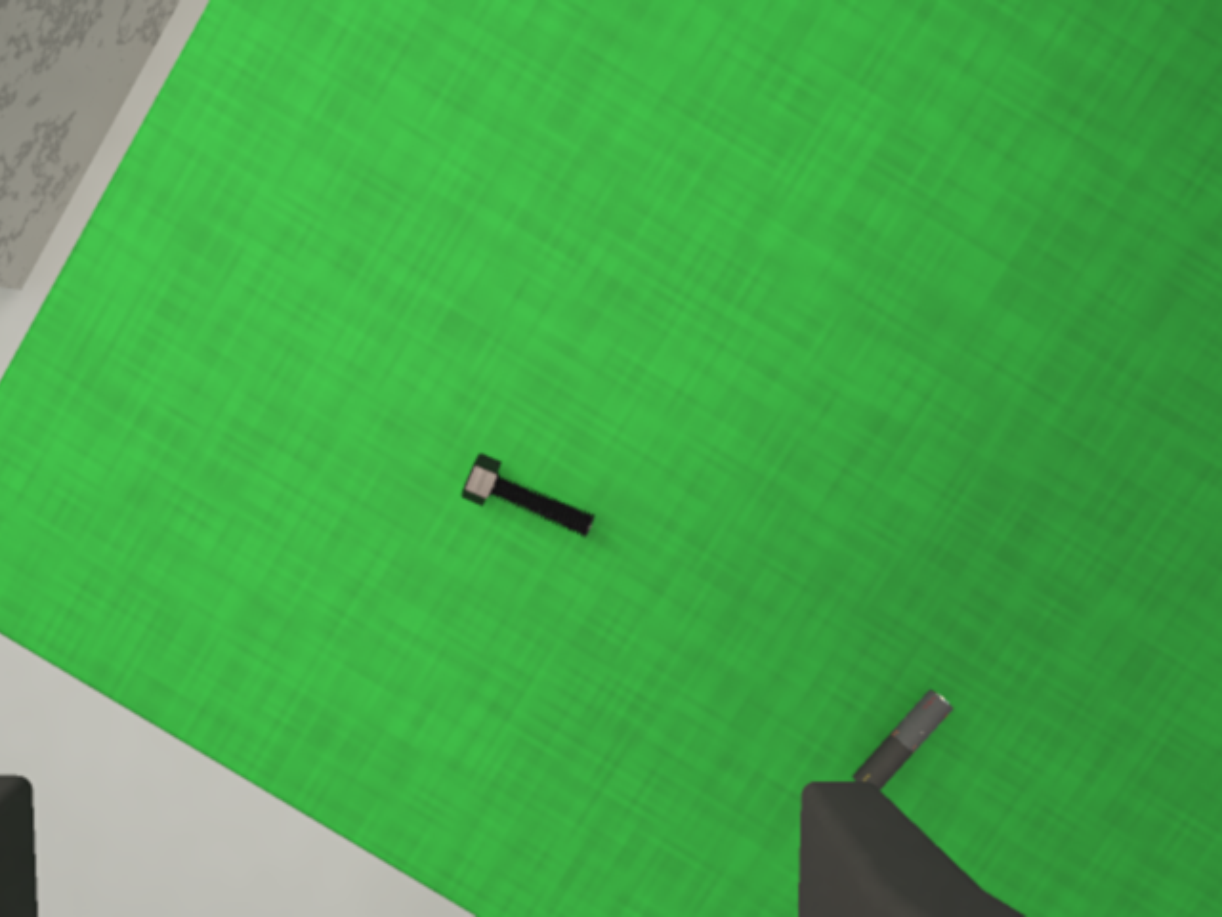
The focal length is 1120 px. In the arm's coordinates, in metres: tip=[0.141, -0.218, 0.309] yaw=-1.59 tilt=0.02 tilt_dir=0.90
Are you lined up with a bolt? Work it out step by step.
Bolt: at (514, 493)
Spot straight below the gripper: (499, 505)
Error right in the image ≈ 0.006 m
Error up in the image ≈ 0.006 m
Image right, in the arm's axes = (cos(yaw), sin(yaw)) = (cos(-1.59), sin(-1.59)) = (-0.019, -1.000)
Image up, in the arm's axes = (-sin(yaw), cos(yaw)) = (1.000, -0.019)
Move = error right × image right + error up × image up = 0.006 × (-0.019, -1.000) + 0.006 × (1.000, -0.019) = (0.006, -0.006) m
Goal = tip + move = (0.141, -0.218) + (0.006, -0.006) = (0.147, -0.224) m
Length of the move = √(0.006² + (-0.006)²) = 0.008 m
Lined up (within 0.02 m)? 0.008 < 0.02, so yes
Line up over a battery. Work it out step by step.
Battery: at (904, 740)
Spot straight below the gripper: (499, 505)
Error right in the image ≈ 0.149 m
Error up in the image ≈ -0.083 m
Image right, in the arm's axes = (cos(yaw), sin(yaw)) = (cos(-1.59), sin(-1.59)) = (-0.019, -1.000)
Image up, in the arm's axes = (-sin(yaw), cos(yaw)) = (1.000, -0.019)
Move = error right × image right + error up × image up = 0.149 × (-0.019, -1.000) + (-0.083) × (1.000, -0.019) = (-0.086, -0.147) m
Goal = tip + move = (0.141, -0.218) + (-0.086, -0.147) = (0.055, -0.365) m
Length of the move = √((-0.086)² + (-0.147)²) = 0.170 m
Lined up before the move (within 0.02 m)? 0.170 ≥ 0.02, so no
